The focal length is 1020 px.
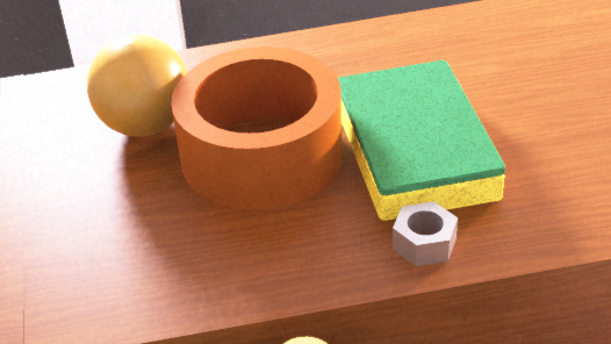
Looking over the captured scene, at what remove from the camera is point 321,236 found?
0.600m

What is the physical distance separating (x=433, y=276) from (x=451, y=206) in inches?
2.13

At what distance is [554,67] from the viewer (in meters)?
0.715

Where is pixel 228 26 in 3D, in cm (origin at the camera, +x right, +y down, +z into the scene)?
(-21.5, -40.5, 285.4)

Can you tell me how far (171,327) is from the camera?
1.808 feet

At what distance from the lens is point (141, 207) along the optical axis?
62.6 cm

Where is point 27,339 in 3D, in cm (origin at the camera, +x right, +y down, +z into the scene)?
(-15.2, 9.2, 54.8)

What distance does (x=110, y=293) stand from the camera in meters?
0.572

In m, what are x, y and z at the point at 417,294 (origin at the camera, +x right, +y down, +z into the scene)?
(0.061, 0.067, 0.563)

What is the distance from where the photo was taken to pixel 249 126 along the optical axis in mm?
682

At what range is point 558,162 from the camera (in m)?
0.640

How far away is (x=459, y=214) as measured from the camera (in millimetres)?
609

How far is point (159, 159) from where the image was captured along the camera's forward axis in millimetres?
660
